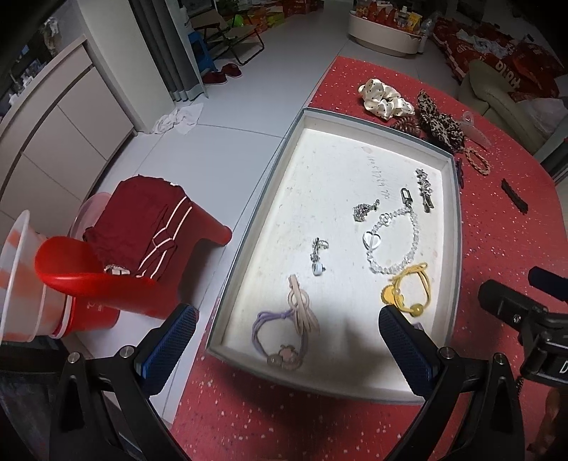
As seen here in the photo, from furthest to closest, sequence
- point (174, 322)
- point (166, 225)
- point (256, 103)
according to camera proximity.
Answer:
point (256, 103), point (166, 225), point (174, 322)

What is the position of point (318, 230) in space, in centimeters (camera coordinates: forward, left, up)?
(21.8, -3.2, 1.2)

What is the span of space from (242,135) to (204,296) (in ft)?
2.61

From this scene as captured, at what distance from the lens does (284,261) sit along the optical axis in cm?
21.0

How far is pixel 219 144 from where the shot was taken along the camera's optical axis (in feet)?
3.29

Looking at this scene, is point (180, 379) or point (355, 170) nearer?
point (355, 170)

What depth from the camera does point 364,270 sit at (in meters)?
0.20

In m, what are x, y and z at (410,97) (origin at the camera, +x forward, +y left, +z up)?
(0.304, -0.242, 0.282)

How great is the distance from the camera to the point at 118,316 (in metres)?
0.73

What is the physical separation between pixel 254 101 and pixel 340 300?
4.281 feet

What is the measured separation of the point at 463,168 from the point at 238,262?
1.156 feet

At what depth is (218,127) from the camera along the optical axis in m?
1.04

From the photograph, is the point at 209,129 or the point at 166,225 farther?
the point at 209,129

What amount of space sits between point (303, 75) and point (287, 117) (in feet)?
1.74

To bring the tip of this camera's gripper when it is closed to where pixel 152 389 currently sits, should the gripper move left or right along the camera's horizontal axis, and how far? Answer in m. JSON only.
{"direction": "left", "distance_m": 0.052}

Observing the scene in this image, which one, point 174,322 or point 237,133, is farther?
point 237,133

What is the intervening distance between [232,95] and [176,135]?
44.2 centimetres

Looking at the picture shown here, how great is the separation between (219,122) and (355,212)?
3.755ft

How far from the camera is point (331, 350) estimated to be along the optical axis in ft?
0.59

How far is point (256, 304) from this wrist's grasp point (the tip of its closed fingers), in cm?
7.8

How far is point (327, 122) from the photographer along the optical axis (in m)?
0.25

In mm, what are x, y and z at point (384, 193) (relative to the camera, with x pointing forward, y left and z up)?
(229, -113, 57)

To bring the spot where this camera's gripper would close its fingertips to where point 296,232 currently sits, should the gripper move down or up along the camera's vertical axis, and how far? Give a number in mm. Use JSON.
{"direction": "up", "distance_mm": 45}

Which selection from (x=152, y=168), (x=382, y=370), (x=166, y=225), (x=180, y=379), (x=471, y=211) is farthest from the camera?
(x=152, y=168)

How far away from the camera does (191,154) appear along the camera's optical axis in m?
0.99

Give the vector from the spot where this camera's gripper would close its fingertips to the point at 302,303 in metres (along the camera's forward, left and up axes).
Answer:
(0.064, -0.015, -0.021)

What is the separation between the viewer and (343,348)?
0.18 meters
